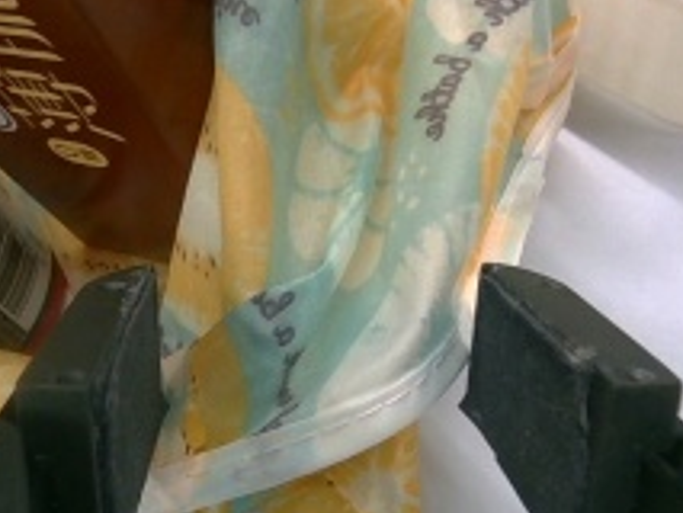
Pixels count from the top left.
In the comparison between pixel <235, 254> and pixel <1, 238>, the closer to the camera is pixel <235, 254>.
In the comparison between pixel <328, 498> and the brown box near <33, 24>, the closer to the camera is the brown box near <33, 24>.
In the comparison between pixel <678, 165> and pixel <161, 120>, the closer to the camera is pixel <161, 120>.
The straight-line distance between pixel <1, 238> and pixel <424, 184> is 92 millimetres.
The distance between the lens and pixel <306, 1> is 107 millimetres.
